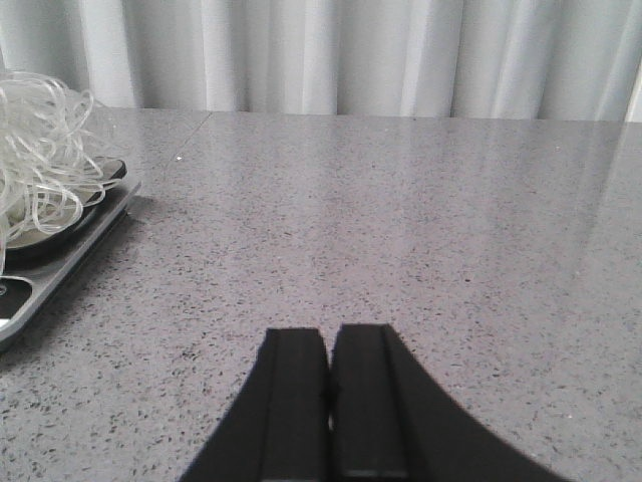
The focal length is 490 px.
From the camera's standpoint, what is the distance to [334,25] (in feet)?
2.13

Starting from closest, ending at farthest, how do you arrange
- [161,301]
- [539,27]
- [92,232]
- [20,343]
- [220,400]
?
[220,400], [20,343], [161,301], [92,232], [539,27]

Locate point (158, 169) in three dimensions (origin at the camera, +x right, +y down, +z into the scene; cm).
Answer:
(-15.1, -5.7, 47.2)

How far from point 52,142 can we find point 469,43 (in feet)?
1.81

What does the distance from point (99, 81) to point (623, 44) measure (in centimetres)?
70.0

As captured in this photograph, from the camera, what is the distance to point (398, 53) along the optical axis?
0.68 m

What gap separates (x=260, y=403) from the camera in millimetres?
82

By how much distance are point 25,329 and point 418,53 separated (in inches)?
22.44

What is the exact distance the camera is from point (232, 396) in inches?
8.57

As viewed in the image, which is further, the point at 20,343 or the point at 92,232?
the point at 92,232

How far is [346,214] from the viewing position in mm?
393

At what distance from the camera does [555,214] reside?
40.5 centimetres

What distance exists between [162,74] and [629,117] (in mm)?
649

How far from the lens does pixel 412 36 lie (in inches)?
25.80

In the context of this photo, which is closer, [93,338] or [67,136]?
[93,338]

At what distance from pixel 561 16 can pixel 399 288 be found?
53.7cm

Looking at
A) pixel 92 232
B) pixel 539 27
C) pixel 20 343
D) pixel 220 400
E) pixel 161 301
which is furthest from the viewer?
pixel 539 27

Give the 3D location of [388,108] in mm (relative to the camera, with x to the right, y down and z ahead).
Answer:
(101, -172, 708)

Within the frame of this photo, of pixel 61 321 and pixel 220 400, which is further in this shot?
pixel 61 321

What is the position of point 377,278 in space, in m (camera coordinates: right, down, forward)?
(0.037, 0.031, 0.308)

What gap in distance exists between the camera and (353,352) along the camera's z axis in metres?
0.10

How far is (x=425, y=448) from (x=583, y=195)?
0.44 meters

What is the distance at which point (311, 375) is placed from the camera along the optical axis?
0.09 metres
